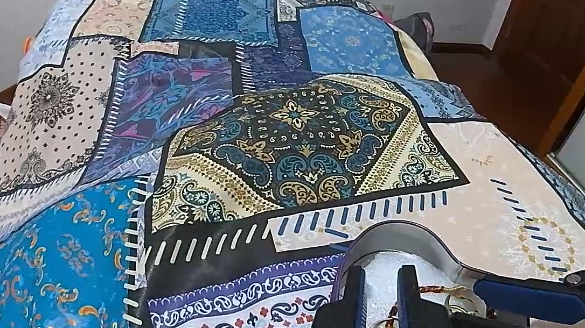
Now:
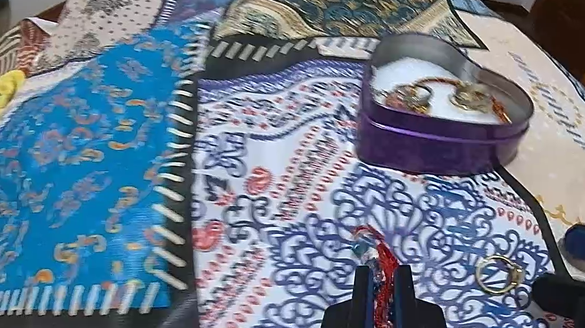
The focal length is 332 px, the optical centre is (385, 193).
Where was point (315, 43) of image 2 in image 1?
[268, 231]
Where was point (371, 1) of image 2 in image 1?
[329, 139]
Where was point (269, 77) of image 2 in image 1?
[223, 287]
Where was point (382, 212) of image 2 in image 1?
out of view
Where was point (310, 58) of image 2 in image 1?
[265, 261]
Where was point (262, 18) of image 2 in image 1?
[201, 196]
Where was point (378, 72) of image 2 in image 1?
hidden
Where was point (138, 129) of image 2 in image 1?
out of view
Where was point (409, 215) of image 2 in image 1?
out of view
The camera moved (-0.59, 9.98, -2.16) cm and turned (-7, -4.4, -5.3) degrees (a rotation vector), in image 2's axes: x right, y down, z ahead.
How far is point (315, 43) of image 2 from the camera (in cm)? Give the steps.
In image 1: (268, 231)
Lens distortion: too large to triangulate
Depth ≈ 21.7 cm
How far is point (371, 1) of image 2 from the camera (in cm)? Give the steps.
In image 1: (329, 139)
Lens distortion: too large to triangulate
Depth ≈ 26.8 cm
